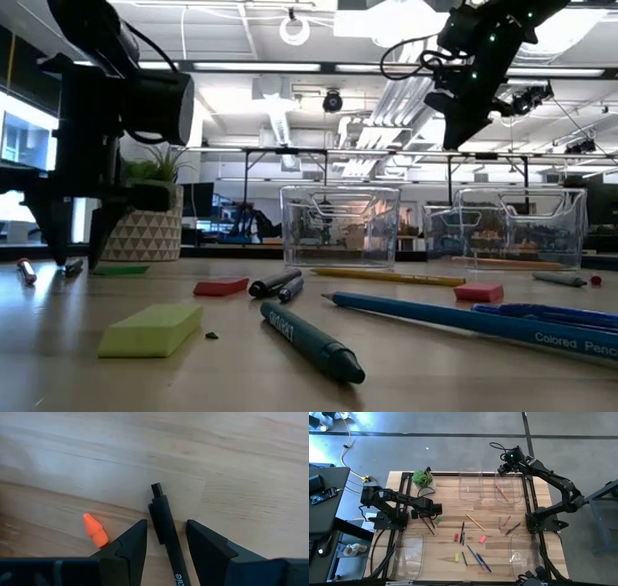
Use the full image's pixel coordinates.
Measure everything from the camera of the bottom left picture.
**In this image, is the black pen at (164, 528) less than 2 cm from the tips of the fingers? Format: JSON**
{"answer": true}

